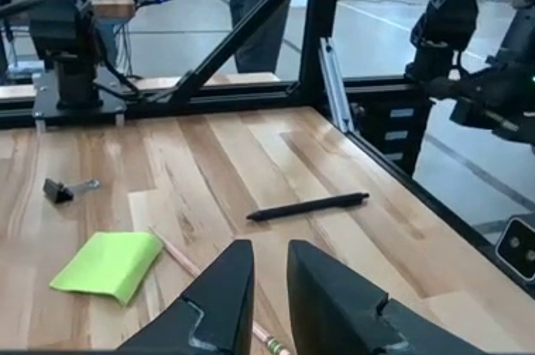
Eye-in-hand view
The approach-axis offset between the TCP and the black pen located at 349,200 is 36.9 centimeters.
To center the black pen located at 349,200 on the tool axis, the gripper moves 11.1 centimeters to the right and 13.3 centimeters down.
